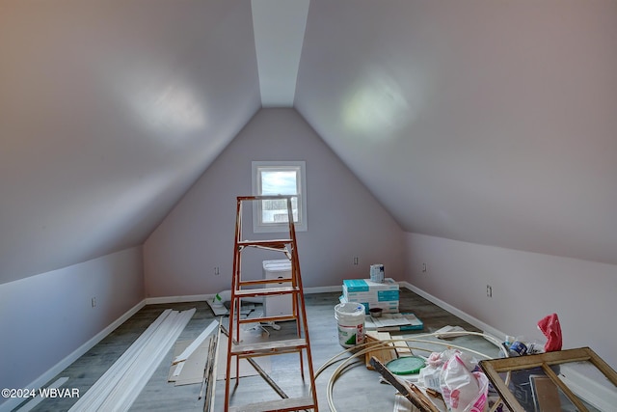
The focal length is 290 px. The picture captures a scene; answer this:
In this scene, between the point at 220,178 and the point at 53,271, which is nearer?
the point at 53,271

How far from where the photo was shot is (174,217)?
13.9 ft

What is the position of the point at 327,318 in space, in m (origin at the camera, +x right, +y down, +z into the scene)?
(0.22, 1.34, 3.48)

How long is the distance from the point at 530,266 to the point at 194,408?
2.83m

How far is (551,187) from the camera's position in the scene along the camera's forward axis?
1659 mm

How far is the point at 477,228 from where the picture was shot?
281cm

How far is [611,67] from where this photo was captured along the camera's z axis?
3.28ft

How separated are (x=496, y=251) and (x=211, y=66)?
9.92 ft

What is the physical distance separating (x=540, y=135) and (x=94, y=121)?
2228 millimetres

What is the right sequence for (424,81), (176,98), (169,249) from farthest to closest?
(169,249) → (176,98) → (424,81)

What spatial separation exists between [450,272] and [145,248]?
4.10 metres

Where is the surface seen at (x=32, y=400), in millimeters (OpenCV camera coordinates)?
(-1909, 1346, 2027)

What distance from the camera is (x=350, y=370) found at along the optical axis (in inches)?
94.7

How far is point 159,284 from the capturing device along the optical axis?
4.18 metres

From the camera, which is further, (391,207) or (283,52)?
(391,207)

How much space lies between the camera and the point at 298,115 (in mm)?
4523

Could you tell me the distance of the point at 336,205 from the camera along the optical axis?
4590mm

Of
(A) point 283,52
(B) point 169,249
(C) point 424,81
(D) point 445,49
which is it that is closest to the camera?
(D) point 445,49

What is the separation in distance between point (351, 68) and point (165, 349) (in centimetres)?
302

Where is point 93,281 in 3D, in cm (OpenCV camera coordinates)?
(-218, 76, 297)

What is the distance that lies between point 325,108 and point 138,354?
3.13 meters

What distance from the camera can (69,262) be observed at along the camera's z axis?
2592 millimetres
